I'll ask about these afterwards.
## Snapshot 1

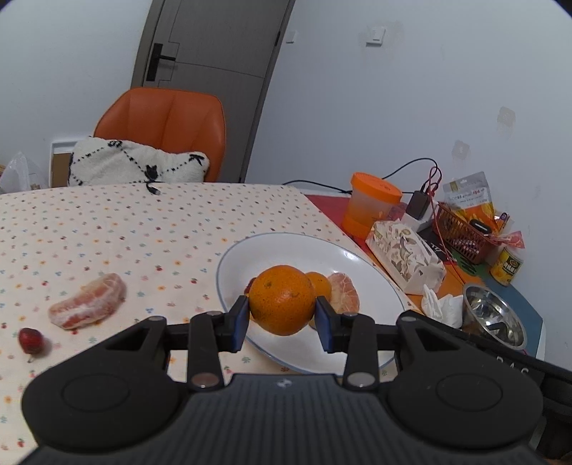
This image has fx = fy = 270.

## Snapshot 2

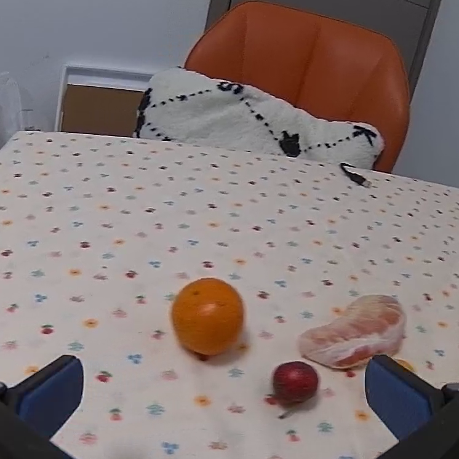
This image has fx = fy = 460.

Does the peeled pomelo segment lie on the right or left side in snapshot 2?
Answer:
right
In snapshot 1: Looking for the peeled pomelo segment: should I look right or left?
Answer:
left
